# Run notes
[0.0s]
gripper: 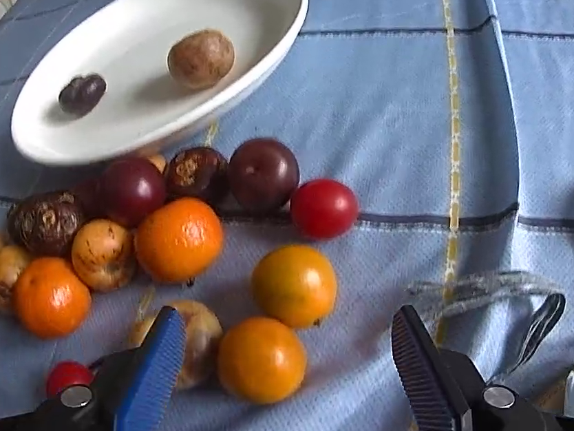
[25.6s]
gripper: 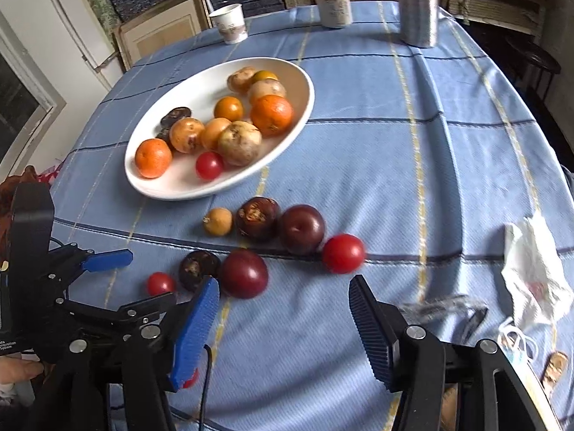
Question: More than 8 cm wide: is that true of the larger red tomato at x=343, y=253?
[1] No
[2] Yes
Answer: 1

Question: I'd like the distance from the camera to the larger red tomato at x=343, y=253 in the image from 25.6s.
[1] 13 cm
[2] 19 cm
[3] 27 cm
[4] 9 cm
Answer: 2

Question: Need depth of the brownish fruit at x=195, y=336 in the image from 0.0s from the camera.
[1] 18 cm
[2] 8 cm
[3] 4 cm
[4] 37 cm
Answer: 1

